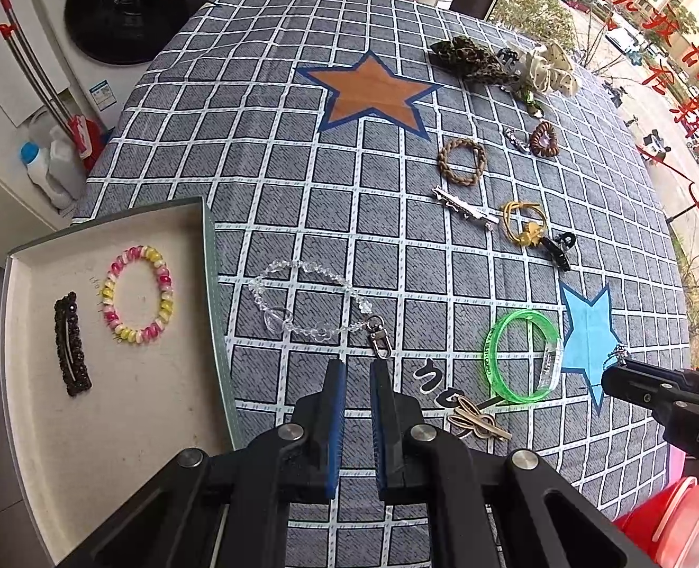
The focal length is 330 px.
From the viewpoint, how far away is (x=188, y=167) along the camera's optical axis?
25.5 cm

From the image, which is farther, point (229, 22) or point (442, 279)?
point (229, 22)

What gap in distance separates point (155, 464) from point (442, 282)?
261mm

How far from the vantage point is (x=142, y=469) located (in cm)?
17.4

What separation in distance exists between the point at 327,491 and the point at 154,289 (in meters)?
0.21

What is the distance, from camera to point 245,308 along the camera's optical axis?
0.23 m

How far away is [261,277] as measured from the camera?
230 mm

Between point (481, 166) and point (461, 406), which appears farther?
point (481, 166)

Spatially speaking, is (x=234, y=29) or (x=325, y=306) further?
(x=234, y=29)

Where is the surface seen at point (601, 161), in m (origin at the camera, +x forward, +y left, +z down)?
(0.347, -0.368, -0.180)

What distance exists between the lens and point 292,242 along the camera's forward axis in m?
0.24

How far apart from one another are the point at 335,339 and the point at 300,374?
1.39 inches

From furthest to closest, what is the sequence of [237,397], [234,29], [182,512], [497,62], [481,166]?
[497,62], [234,29], [481,166], [237,397], [182,512]

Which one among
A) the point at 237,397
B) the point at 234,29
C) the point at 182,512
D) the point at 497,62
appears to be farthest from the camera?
the point at 497,62

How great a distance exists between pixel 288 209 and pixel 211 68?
215 mm

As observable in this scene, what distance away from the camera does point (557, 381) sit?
23.9 centimetres

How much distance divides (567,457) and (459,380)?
146mm

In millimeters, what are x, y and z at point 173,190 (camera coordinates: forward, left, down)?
(247, 153, -81)

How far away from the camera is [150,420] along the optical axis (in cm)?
18.7

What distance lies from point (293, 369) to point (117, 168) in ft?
0.84

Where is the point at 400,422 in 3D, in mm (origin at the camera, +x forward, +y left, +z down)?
(83, -14, 38)

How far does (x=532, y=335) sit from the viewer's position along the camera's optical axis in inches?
9.85

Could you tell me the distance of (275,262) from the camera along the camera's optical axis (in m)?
0.23
